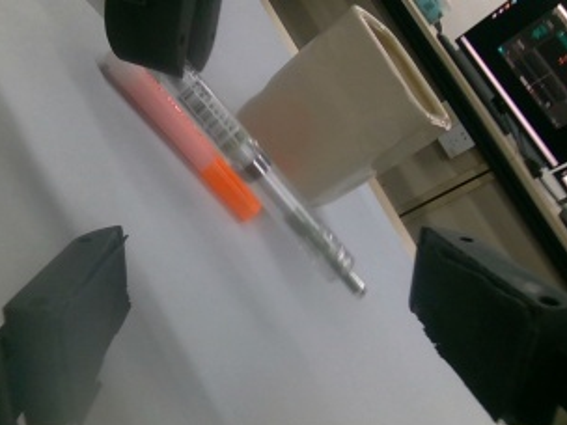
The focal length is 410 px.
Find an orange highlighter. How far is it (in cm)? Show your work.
Location: (152, 99)
Opposite edges: (110, 54), (254, 213)
Span in the image = √((254 − 110)² + (213 − 54)²) = 215 px
True span ≈ 11.8 cm
Depth = focal length × true span ÷ span in the image = 410 × 11.8 ÷ 215 = 22.5 cm
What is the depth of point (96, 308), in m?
0.074
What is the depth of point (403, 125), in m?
0.213
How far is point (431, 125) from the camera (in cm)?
22.3
